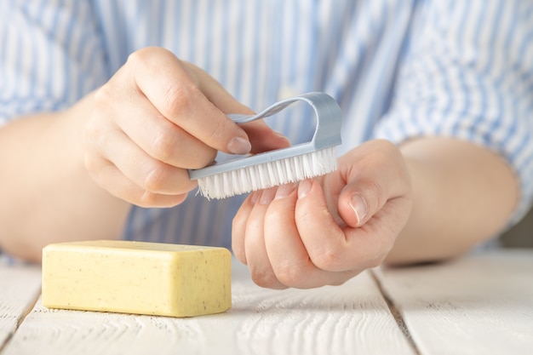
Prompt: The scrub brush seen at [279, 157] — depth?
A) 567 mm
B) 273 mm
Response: A)

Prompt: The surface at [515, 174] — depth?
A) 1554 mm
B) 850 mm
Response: B)

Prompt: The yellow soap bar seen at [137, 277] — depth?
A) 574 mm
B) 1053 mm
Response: A)

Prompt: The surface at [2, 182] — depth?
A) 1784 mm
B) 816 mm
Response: B)

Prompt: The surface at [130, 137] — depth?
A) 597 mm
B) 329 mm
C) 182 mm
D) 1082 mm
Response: A)

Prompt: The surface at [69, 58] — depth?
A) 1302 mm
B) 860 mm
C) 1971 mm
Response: B)

